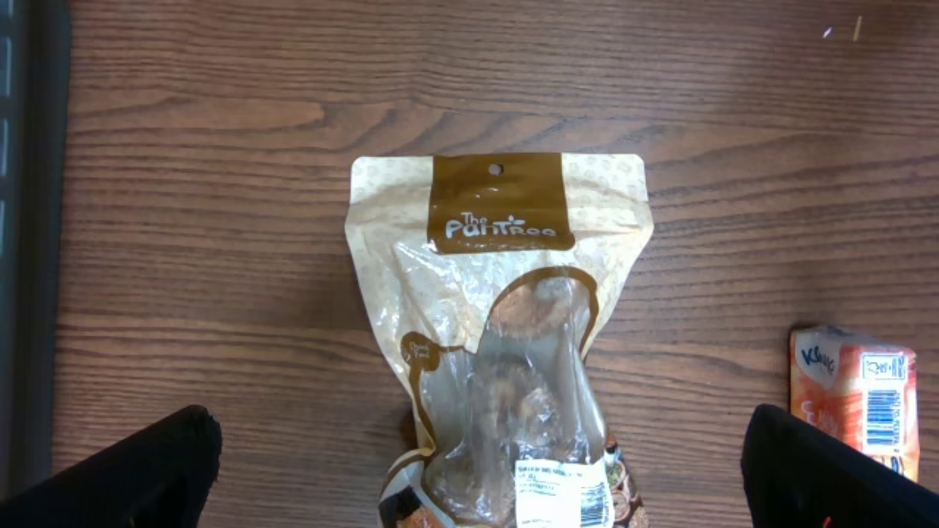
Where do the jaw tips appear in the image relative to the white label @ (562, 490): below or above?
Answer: In the image, the jaw tips are above the white label @ (562, 490).
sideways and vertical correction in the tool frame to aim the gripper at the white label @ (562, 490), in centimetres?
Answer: Move 4.5 centimetres right and 12.7 centimetres down.
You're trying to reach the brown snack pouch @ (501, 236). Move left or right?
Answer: From what I can see, right.
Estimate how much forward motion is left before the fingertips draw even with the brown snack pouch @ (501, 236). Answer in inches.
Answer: 5.5 inches forward.
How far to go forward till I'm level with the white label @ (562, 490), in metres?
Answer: That'd be 0.087 metres.
